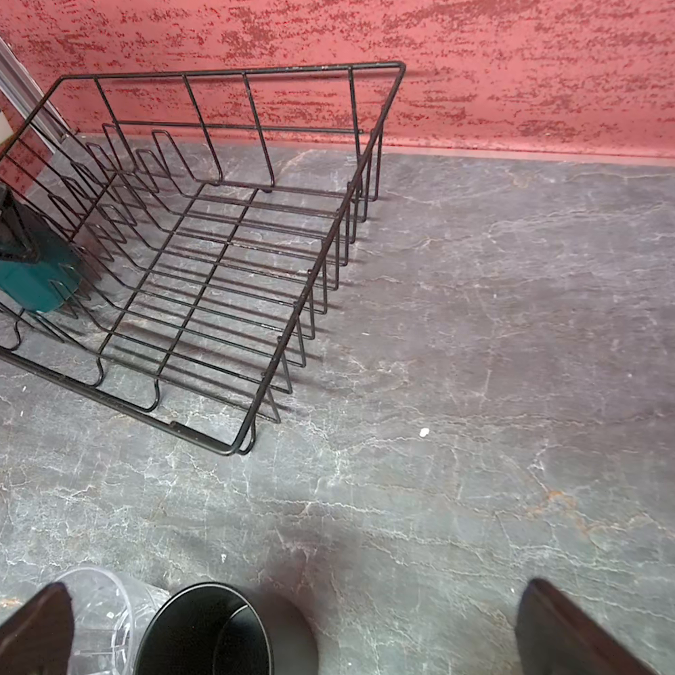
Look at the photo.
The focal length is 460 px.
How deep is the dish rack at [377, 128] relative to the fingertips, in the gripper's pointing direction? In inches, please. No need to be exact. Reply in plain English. In the gripper's forward direction, the gap from the tips to the dish rack at [377, 128] measures 14 in.
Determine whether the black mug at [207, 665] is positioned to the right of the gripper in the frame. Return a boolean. False
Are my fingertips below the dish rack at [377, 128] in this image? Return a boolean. True.
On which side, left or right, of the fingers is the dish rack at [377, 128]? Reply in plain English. The lateral correction needed for the dish rack at [377, 128] is to the right.
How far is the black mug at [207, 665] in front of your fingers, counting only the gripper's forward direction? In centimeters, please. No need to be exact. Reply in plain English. The fingertips would come level with the black mug at [207, 665] after a forward move of 13 cm.
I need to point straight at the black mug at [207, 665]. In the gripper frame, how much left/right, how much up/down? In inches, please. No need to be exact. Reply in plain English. To center the black mug at [207, 665] on the tool axis, the gripper moves 2 in left and 9 in down.
